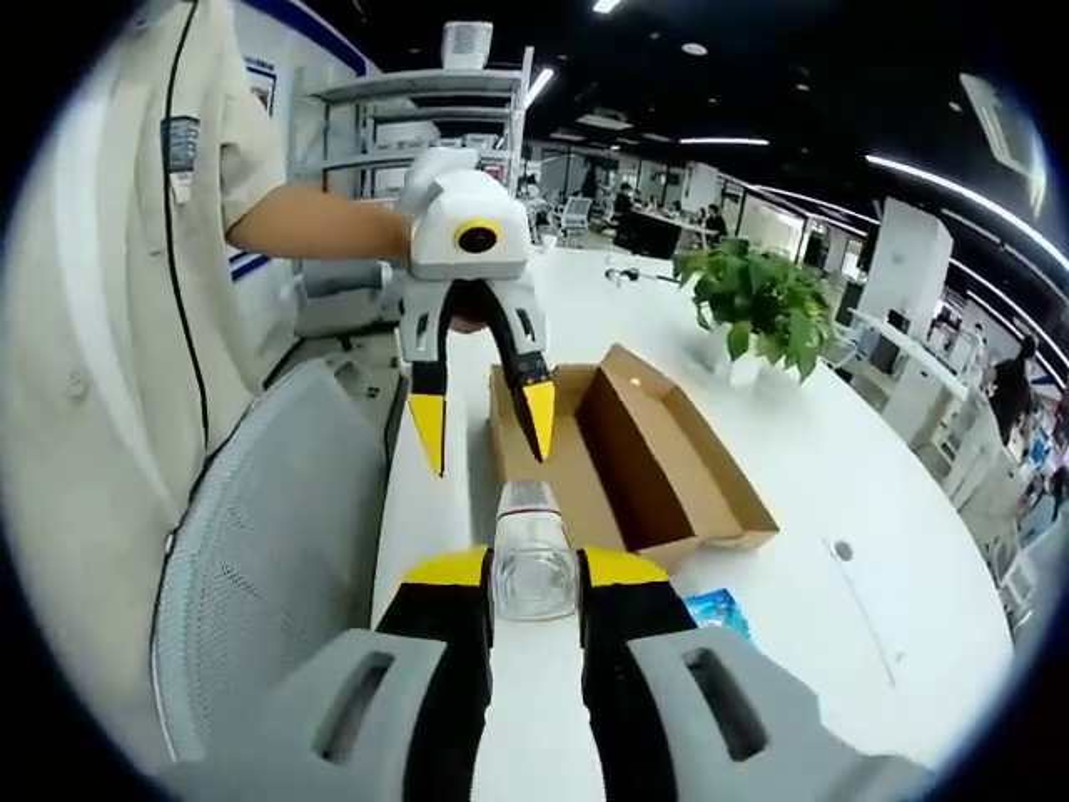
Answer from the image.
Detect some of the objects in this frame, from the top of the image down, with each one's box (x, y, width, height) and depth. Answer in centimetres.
white office chair: [555, 197, 38, 50]; 492.3 cm
green potted plant: [673, 239, 160, 142]; 52.7 cm
gray mesh chair: [294, 261, 110, 90]; 163.2 cm
open cardboard box: [491, 346, 287, 225]; 38.2 cm
blue plastic packet: [683, 588, 70, 55]; 25.2 cm

